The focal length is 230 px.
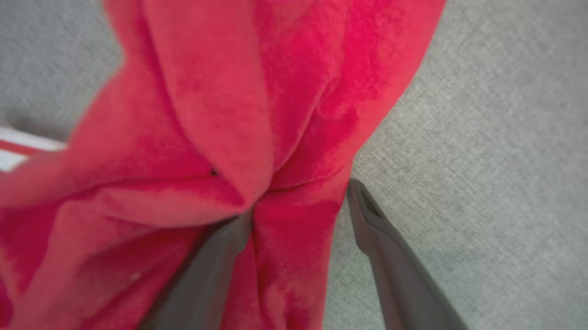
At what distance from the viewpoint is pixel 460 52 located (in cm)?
8.9

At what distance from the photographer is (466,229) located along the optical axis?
9.7 cm

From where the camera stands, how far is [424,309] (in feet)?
0.180

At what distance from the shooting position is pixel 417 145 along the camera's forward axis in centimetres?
9.6

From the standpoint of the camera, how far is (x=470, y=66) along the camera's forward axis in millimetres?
89

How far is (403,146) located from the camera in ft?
0.318

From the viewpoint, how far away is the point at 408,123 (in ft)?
0.316

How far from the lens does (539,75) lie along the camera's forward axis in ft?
0.291
